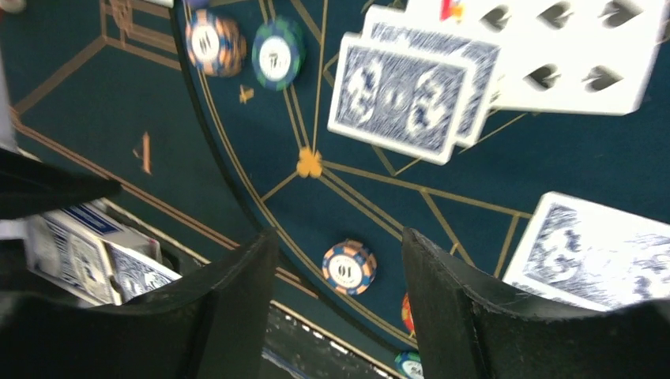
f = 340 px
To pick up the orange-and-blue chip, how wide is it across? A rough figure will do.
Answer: about 41 mm
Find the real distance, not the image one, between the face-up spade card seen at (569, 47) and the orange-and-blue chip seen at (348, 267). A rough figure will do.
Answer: about 191 mm
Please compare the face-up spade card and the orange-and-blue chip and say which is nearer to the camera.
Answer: the face-up spade card
